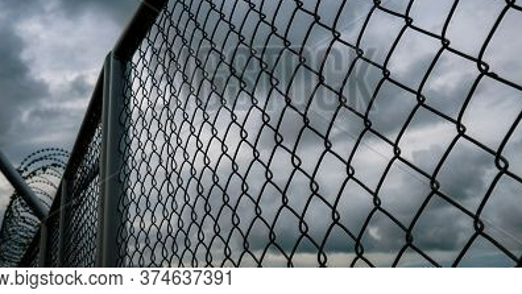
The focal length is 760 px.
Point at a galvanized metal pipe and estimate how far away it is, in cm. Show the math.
Pixel: (112, 164)
Opposite edges: (110, 266), (112, 53)
Apparent span = sqrt((112 - 110)^2 + (266 - 53)^2) = 213 px
Actual span ≈ 62.0 cm
Distance from the camera = focal length * actual span / apparent span = 760 * 62.0 / 213 = 221.2 cm
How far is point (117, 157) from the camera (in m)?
2.23
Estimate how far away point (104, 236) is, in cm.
211.4
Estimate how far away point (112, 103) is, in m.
2.28
